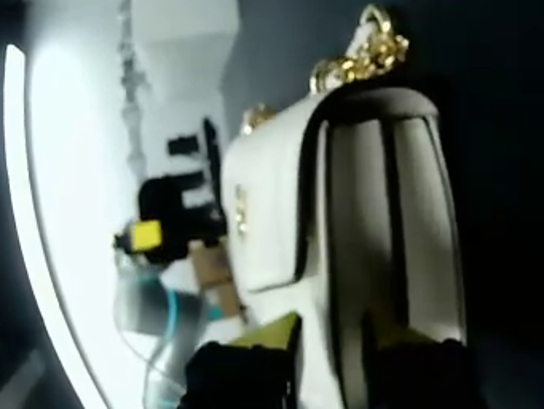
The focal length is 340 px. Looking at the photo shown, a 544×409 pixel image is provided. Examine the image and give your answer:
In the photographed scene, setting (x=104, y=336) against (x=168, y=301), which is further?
(x=104, y=336)

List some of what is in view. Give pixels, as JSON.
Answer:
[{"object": "gold chain", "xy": [348, 59]}]

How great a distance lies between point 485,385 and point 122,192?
103.92 inches

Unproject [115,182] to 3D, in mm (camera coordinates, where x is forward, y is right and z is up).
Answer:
(2415, -1210, 147)

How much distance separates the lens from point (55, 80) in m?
2.329

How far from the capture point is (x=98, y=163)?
7.944 feet

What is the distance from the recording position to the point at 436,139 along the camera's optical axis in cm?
10.2

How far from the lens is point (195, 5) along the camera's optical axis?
1.280ft

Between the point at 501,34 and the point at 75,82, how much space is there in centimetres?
300.6

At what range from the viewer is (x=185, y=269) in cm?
259.4

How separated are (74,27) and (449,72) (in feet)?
10.641

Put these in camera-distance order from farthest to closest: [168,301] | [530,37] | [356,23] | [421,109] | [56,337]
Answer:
[56,337], [168,301], [356,23], [421,109], [530,37]

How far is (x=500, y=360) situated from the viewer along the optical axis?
91 millimetres

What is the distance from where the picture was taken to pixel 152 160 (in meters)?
2.067

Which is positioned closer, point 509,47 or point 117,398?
point 509,47

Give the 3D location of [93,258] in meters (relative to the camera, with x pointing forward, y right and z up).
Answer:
(2.486, -1.476, -0.443)

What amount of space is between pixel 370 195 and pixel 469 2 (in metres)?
0.071

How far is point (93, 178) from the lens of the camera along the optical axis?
2431 mm
